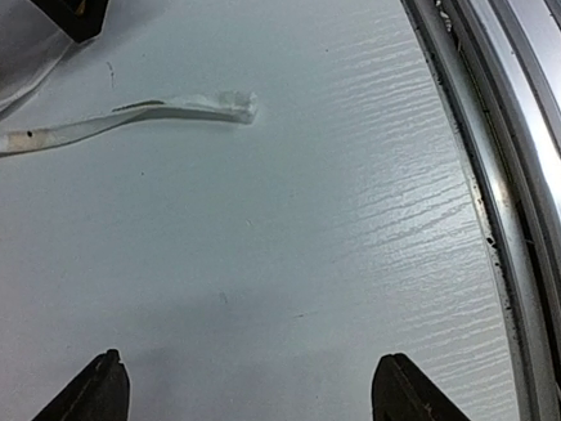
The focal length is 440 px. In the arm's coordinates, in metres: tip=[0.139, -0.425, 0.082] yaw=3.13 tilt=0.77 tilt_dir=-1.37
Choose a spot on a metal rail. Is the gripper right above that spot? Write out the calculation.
Metal rail: at (524, 111)
Spot straight below the gripper: (292, 343)
Error right in the image ≈ 0.103 m
Error up in the image ≈ 0.088 m
Image right, in the arm's axes = (cos(yaw), sin(yaw)) = (cos(3.13), sin(3.13)) = (-1.000, 0.012)
Image up, in the arm's axes = (-sin(yaw), cos(yaw)) = (-0.012, -1.000)
Move = error right × image right + error up × image up = 0.103 × (-1.000, 0.012) + 0.088 × (-0.012, -1.000) = (-0.104, -0.087) m
New position = tip + move = (0.139, -0.425) + (-0.104, -0.087) = (0.035, -0.512) m
Length of the move = √((-0.104)² + (-0.087)²) = 0.136 m
Lined up (within 0.02 m)? 0.136 ≥ 0.02, so no
